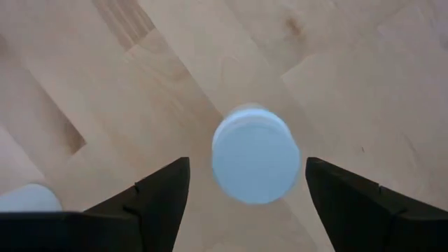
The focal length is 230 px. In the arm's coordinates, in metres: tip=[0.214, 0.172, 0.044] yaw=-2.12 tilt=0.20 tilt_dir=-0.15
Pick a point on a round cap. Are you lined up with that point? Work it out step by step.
Round cap: pixel (255, 154)
Going straight down, the gripper lands at: (246, 165)
Error right in the image ~ 0.003 m
Error up in the image ~ 0.010 m
Image right, in the arm's axes = (cos(yaw), sin(yaw)) = (cos(-2.12), sin(-2.12)) = (-0.522, -0.853)
Image up, in the arm's axes = (-sin(yaw), cos(yaw)) = (0.853, -0.522)
Move = error right * image right + error up * image up = 0.003 * (-0.522, -0.853) + 0.010 * (0.853, -0.522) = (0.007, -0.008) m
Target = tip + move = (0.214, 0.172) + (0.007, -0.008) = (0.221, 0.164) m
Distance to move = sqrt(0.007**2 + (-0.008)**2) = 0.011 m
Lined up (within 0.02 m)? 0.011 < 0.02, so yes
